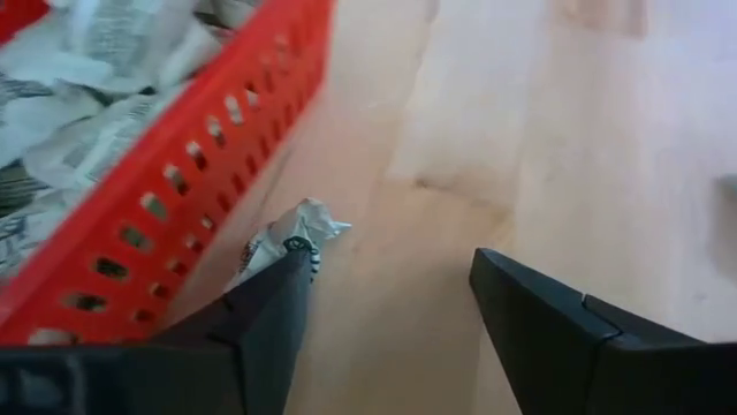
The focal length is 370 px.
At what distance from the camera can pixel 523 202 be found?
0.13 m

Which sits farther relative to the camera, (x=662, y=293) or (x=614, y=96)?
(x=614, y=96)

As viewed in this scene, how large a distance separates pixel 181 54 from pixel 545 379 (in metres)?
0.14

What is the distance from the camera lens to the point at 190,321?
0.07 m

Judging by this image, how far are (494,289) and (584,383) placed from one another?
0.03 metres

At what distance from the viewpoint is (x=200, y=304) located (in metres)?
0.11

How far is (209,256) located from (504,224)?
0.313 feet

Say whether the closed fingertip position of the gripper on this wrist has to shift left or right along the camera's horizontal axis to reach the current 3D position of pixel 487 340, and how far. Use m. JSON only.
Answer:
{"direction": "right", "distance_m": 0.024}

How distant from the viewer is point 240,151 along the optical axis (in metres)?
0.11

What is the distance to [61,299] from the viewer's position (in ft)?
0.25

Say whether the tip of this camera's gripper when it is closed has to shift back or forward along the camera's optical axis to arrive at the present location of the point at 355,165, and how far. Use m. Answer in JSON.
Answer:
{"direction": "forward", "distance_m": 0.024}

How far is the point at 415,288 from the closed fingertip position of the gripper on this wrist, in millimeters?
9

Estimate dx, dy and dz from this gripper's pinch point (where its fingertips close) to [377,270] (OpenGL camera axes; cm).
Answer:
(-0.7, -0.1, -0.8)

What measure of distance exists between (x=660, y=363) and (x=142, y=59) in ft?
0.51

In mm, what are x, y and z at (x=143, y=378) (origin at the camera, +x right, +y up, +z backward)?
(-21, -16, -36)

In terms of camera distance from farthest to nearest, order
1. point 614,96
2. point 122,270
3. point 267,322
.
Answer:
point 614,96
point 122,270
point 267,322

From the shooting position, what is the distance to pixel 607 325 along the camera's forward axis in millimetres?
66

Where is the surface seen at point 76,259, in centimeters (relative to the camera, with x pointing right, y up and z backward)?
(-5.9, -1.1, -7.6)

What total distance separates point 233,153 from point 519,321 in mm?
89

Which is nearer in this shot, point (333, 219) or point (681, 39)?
point (333, 219)

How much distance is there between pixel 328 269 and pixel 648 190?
0.361 ft

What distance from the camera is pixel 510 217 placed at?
0.406 ft

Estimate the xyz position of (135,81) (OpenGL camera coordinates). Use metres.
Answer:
(-0.077, 0.042, -0.124)

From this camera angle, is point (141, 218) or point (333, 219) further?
point (333, 219)

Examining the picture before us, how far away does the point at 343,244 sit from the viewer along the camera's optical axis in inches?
4.74

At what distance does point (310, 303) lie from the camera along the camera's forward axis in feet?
0.37

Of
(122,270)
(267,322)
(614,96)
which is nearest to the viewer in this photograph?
(267,322)
